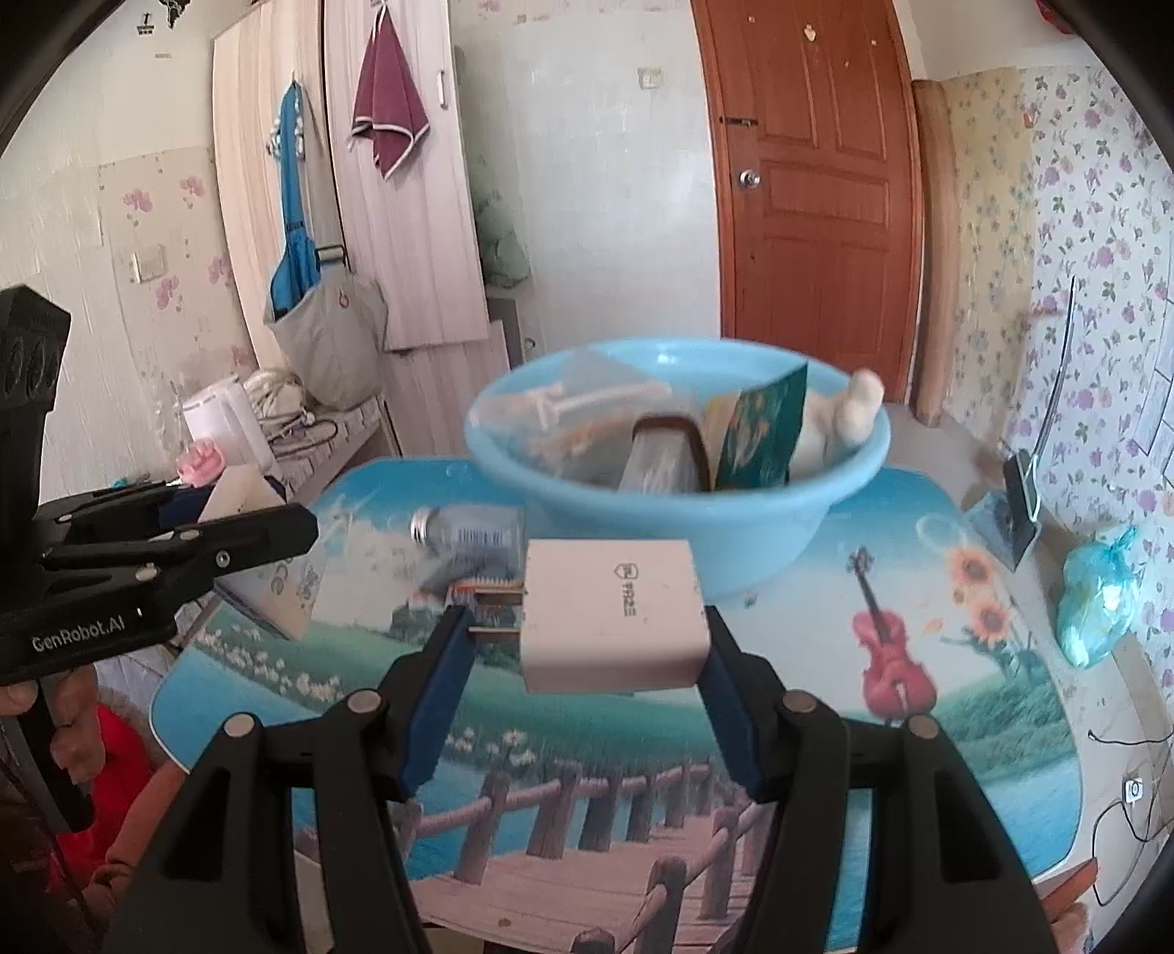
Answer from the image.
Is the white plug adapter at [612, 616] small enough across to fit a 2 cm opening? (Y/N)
N

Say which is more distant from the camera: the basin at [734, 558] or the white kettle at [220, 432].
white kettle

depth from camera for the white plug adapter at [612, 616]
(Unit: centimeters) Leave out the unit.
10.3

